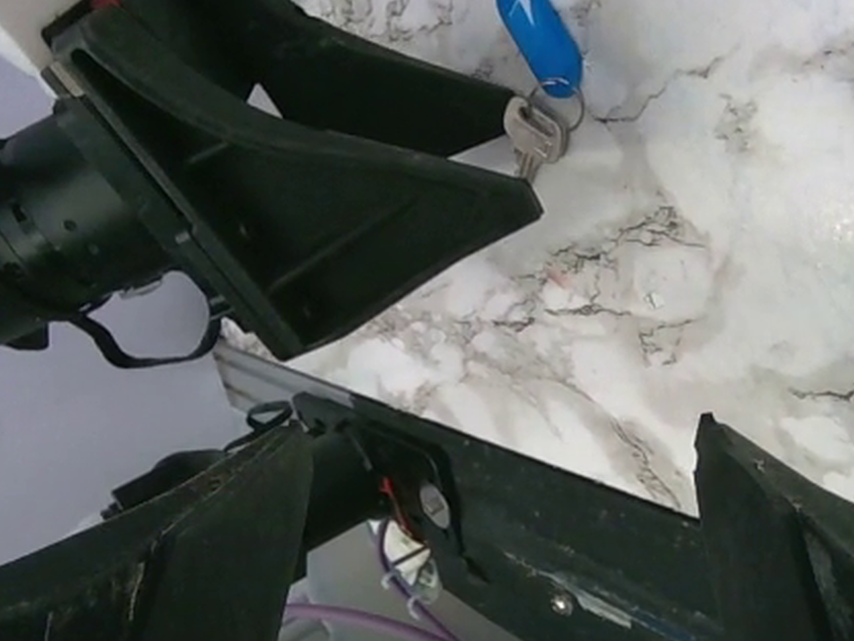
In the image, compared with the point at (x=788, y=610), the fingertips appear higher.
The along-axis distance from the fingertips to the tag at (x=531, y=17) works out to 16.6 centimetres.
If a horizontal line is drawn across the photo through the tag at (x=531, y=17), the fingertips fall below it.
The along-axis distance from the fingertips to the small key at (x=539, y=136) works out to 15.2 centimetres.
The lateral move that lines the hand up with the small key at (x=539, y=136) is 0.9 centimetres to the right.
